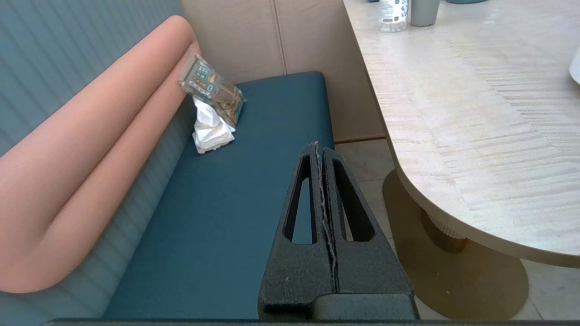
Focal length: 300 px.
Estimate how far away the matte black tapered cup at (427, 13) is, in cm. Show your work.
Physical size ≈ 6.2 cm
Endpoints: (411, 13), (437, 13)
Size in the image = 437 - 411 = 26 px
Distance = focal length · physical size / size in the image = 300 · 6.2 / 26 = 71.5 cm
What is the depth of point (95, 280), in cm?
61.4
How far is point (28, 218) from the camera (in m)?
0.46
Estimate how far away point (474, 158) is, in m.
0.37
